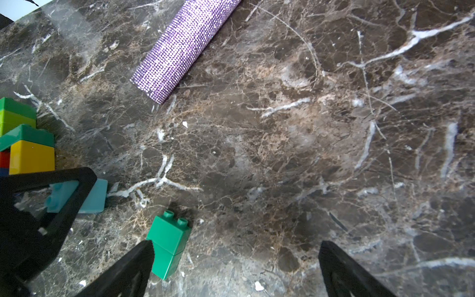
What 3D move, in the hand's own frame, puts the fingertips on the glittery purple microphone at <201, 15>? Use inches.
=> left: 1.4; up: 5.1; forward: 5.8
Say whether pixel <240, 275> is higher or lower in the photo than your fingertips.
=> lower
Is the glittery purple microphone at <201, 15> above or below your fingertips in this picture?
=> above
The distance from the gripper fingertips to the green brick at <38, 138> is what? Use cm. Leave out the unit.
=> 28.1
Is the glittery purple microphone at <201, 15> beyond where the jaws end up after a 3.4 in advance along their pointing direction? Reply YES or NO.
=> YES
